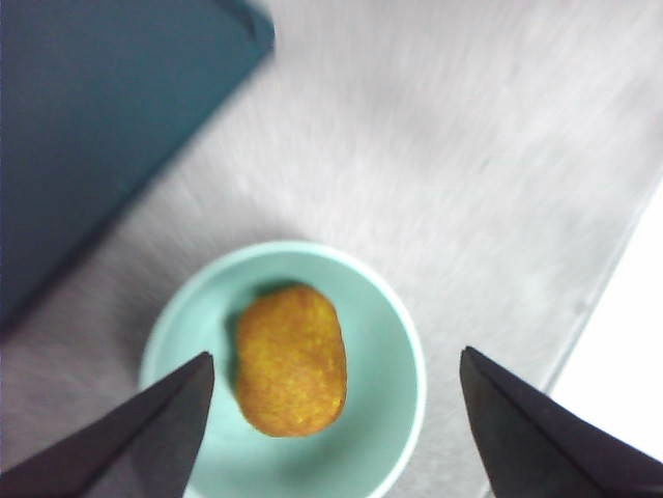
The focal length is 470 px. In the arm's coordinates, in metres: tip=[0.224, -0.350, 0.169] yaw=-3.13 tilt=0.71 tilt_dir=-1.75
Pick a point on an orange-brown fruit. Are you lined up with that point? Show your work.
Orange-brown fruit: pixel (291, 359)
Spot straight below the gripper: (308, 385)
Gap right in the image ≈ -0.008 m
Gap up in the image ≈ 0.011 m
Image right, in the arm's axes = (cos(yaw), sin(yaw)) = (cos(-3.13), sin(-3.13)) = (-1.000, -0.012)
Image up, in the arm's axes = (-sin(yaw), cos(yaw)) = (0.012, -1.000)
Move = gap right · image right + gap up · image up = -0.008 · (-1.000, -0.012) + 0.011 · (0.012, -1.000) = (0.008, -0.011) m
New position = tip + move = (0.224, -0.350) + (0.008, -0.011) = (0.232, -0.361) m
Distance to move = √(0.008² + (-0.011)²) = 0.014 m
Lined up (within 0.02 m)? 0.014 < 0.02, so yes
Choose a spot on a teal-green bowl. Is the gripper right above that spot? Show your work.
Teal-green bowl: pixel (388, 343)
Spot straight below the gripper: (308, 385)
Gap right in the image ≈ 0.041 m
Gap up in the image ≈ 0.021 m
Image right, in the arm's axes = (cos(yaw), sin(yaw)) = (cos(-3.13), sin(-3.13)) = (-1.000, -0.012)
Image up, in the arm's axes = (-sin(yaw), cos(yaw)) = (0.012, -1.000)
Move = gap right · image right + gap up · image up = 0.041 · (-1.000, -0.012) + 0.021 · (0.012, -1.000) = (-0.041, -0.021) m
New position = tip + move = (0.224, -0.350) + (-0.041, -0.021) = (0.183, -0.371) m
Distance to move = √((-0.041)² + (-0.021)²) = 0.046 m
Lined up (within 0.02 m)? 0.046 ≥ 0.02, so no
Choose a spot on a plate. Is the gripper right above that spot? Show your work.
Plate: pixel (201, 324)
Spot straight below the gripper: (308, 385)
Gap right in the image ≈ -0.053 m
Gap up in the image ≈ 0.033 m
Image right, in the arm's axes = (cos(yaw), sin(yaw)) = (cos(-3.13), sin(-3.13)) = (-1.000, -0.012)
Image up, in the arm's axes = (-sin(yaw), cos(yaw)) = (0.012, -1.000)
Move = gap right · image right + gap up · image up = -0.053 · (-1.000, -0.012) + 0.033 · (0.012, -1.000) = (0.053, -0.032) m
New position = tip + move = (0.224, -0.350) + (0.053, -0.032) = (0.277, -0.382) m
Distance to move = √(0.053² + (-0.032)²) = 0.062 m
Lined up (within 0.02 m)? 0.062 ≥ 0.02, so no
